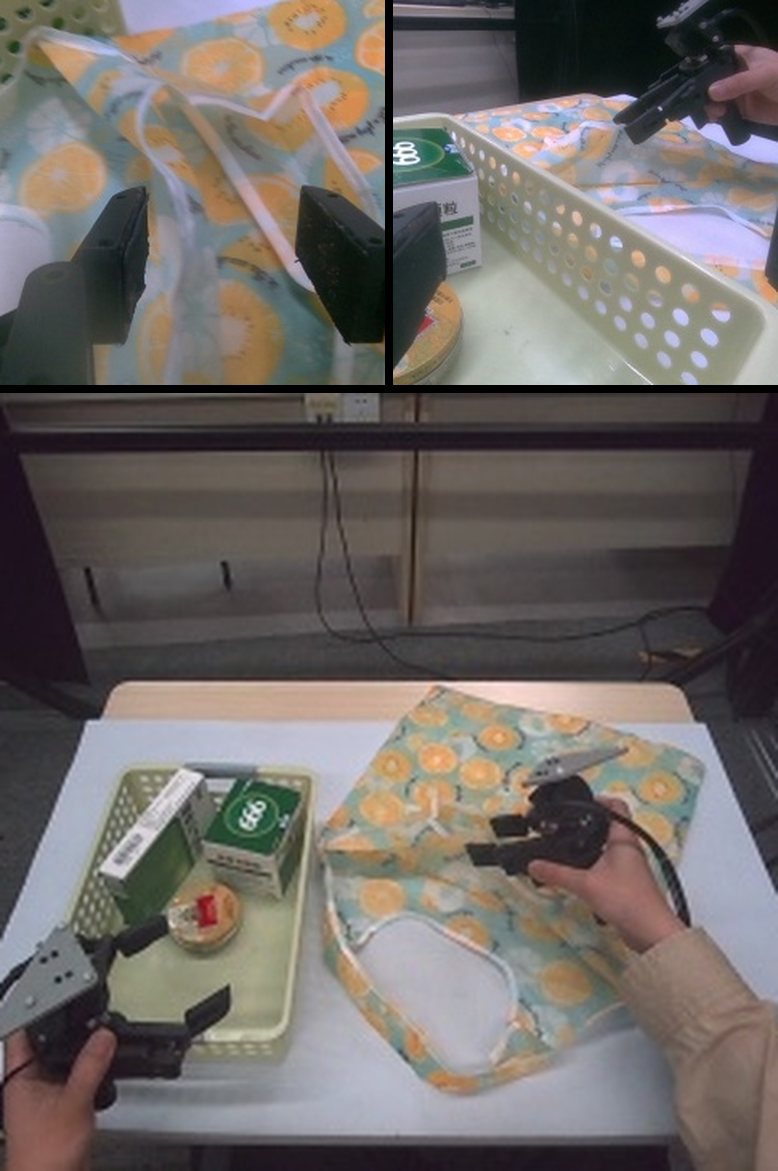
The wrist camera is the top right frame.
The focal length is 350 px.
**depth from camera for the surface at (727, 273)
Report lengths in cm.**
28.5 cm.

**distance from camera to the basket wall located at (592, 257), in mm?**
204 mm.

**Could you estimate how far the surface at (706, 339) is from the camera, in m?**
0.164 m.

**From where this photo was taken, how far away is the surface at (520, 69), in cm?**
162.4 cm.

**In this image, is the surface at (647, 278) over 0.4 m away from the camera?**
No.

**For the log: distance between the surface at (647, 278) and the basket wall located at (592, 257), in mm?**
37 mm.

